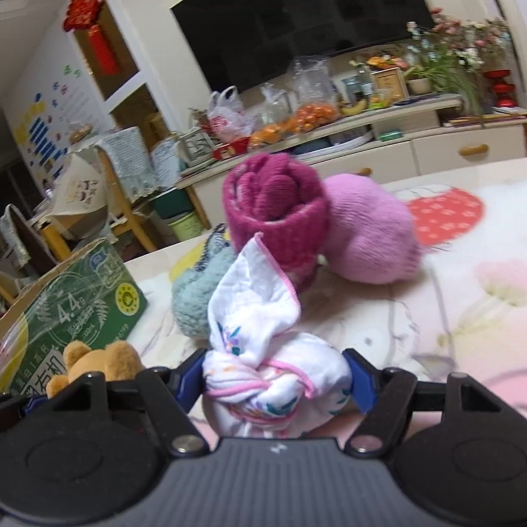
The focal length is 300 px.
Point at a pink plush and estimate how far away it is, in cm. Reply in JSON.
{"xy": [371, 246], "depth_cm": 17.6}
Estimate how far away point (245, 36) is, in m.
1.022
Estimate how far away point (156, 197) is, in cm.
147.9
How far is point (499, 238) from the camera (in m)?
0.187
